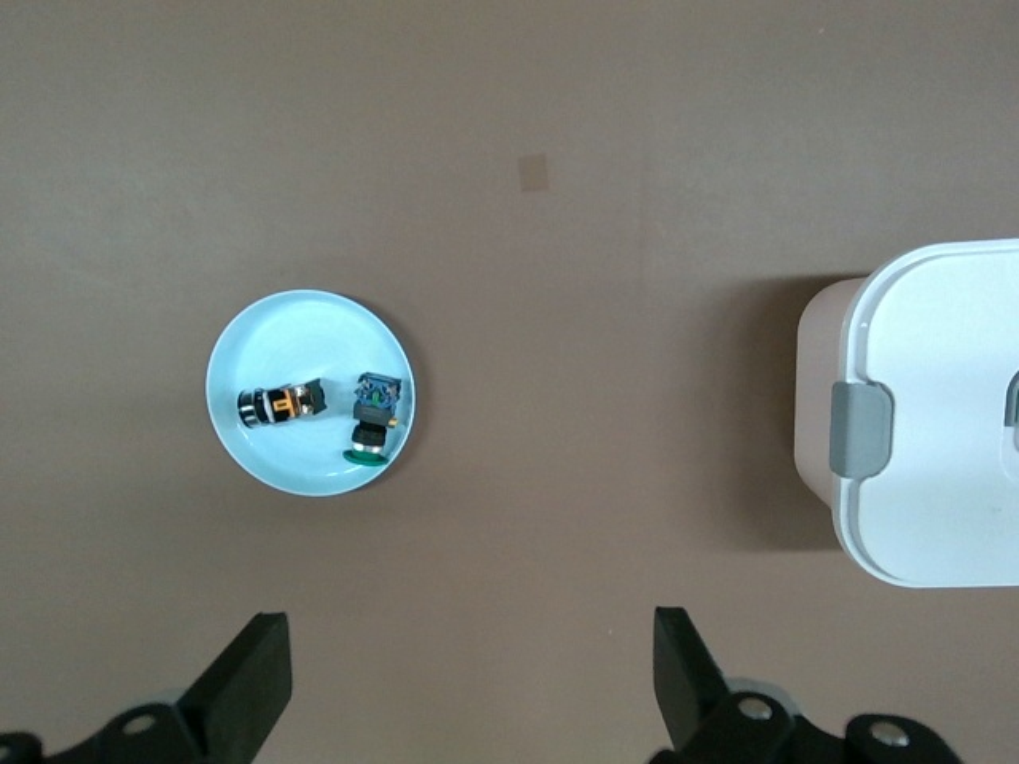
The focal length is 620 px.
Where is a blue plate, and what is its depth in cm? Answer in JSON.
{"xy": [292, 338], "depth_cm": 55.0}
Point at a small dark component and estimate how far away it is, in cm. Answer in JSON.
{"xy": [281, 405], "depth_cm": 52.7}
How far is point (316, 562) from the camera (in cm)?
58.8
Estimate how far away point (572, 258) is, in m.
0.539
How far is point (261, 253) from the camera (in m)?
0.540
